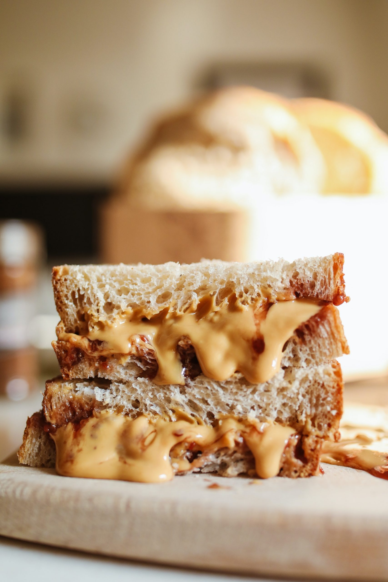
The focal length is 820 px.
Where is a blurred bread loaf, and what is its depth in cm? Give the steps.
Location: (223, 155)
Edge pixels: (122, 174), (312, 139)
Apparent size = sqrt((312 - 122)^2 + (174 - 139)^2) = 193 px
True size ≈ 14.0 cm
Depth = focal length * true size / apparent size = 820 * 14.0 / 193 = 59.5 cm
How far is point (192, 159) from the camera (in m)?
0.601
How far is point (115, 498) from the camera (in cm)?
34.5
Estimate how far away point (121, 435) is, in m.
0.381
